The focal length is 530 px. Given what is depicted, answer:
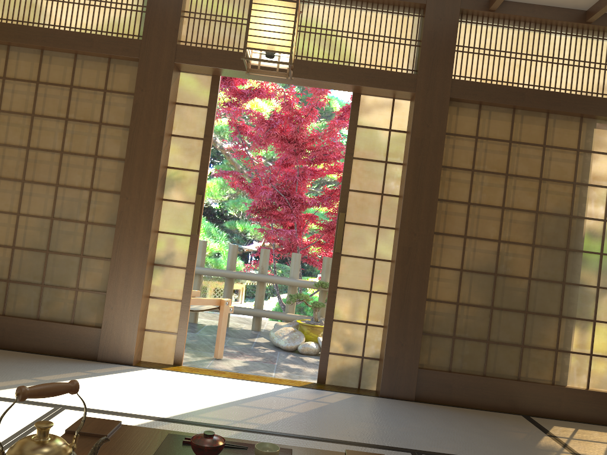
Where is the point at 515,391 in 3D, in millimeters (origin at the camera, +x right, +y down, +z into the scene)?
(1540, 1195, 3820)

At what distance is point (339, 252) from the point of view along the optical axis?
3.96 meters

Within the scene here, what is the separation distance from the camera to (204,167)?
4024mm

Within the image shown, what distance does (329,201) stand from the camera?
23.1ft

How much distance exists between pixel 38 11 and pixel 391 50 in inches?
106

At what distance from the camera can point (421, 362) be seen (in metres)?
3.88

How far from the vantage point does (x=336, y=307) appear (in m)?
4.00

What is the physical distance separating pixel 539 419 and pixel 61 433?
3063mm

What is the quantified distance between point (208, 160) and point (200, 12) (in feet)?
3.67

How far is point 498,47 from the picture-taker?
3.96 meters

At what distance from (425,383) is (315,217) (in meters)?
4.01

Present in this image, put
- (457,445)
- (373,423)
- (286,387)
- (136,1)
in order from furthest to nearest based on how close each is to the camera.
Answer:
(136,1) → (286,387) → (373,423) → (457,445)

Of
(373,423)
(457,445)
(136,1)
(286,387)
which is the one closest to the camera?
(457,445)

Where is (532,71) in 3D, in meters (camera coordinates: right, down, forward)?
(1.72, -1.17, 3.96)

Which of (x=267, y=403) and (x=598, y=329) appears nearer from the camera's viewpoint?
(x=267, y=403)

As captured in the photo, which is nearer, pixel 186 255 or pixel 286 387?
pixel 286 387

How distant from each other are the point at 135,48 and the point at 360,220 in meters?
2.11

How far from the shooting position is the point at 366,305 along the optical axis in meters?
4.00

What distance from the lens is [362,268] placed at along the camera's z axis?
4010mm

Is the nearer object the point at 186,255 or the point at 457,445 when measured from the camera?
the point at 457,445

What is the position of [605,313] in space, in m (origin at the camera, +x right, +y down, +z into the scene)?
(2.23, 0.64, 3.89)

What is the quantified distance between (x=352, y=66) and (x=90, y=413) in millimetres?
2843

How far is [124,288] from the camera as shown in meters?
3.80
